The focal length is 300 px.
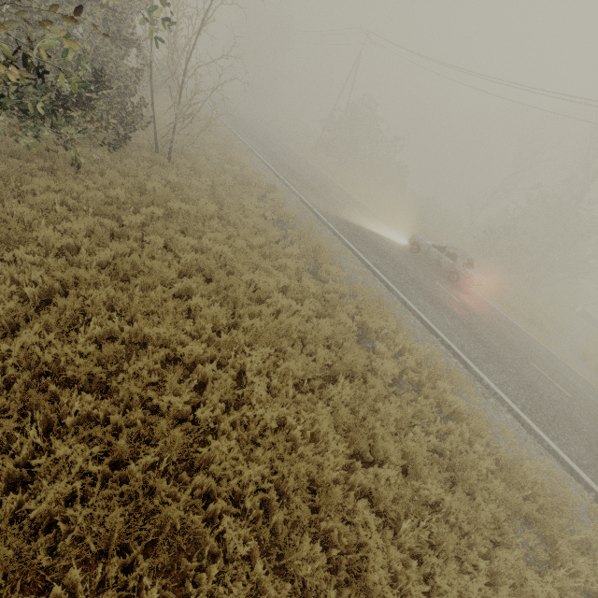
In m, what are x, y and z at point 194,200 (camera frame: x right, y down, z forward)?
(-3.76, -3.56, 10.80)

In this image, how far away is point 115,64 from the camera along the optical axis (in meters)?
9.77

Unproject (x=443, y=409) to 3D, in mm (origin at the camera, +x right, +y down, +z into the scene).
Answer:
(3383, 2595, 7008)

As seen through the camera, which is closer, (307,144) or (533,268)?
(533,268)

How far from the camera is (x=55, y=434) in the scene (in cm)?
396

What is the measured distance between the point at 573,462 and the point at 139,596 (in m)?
9.66

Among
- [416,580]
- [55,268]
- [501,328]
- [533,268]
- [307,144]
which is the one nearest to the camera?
[416,580]

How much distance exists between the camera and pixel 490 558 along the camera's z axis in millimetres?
4812

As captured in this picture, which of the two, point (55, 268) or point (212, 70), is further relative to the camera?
point (212, 70)

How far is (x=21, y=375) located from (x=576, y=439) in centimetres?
1255

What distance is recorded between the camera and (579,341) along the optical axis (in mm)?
18297

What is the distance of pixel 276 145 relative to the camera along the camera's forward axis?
27.3m

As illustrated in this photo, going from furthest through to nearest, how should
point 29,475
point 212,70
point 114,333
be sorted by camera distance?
point 212,70 > point 114,333 > point 29,475

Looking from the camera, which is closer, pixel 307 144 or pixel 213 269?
pixel 213 269

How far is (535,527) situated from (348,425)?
3.91 meters

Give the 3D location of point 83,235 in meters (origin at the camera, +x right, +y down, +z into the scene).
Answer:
(-5.13, -1.50, 7.12)

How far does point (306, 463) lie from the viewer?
4.62 metres

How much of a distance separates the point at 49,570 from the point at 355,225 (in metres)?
16.2

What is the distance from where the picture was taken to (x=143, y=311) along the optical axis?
5.85 metres

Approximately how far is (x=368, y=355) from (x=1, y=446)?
6.88m

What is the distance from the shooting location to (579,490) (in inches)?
277

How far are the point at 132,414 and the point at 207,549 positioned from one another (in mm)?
2050
